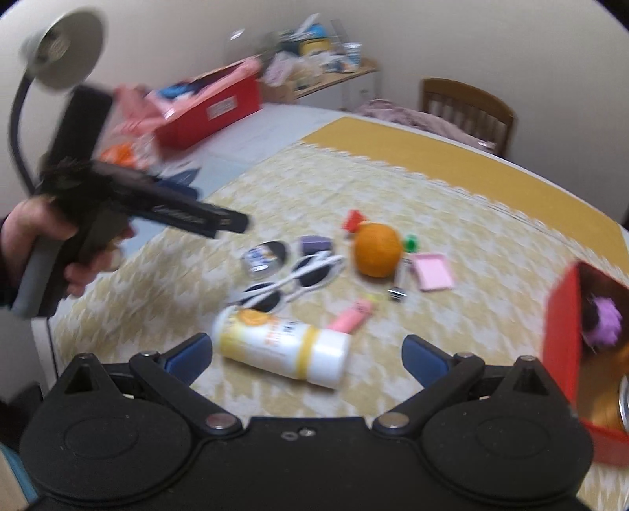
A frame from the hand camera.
Q1. Does the white bottle measure less than 0.02 metres from side to side?
(A) No
(B) Yes
A1. A

Q2. Judging from the image, how far is the pink card at x=431, y=268 from the white bottle at x=289, y=348?
(A) 0.078 metres
(B) 0.118 metres
(C) 0.178 metres
(D) 0.269 metres
A2. C

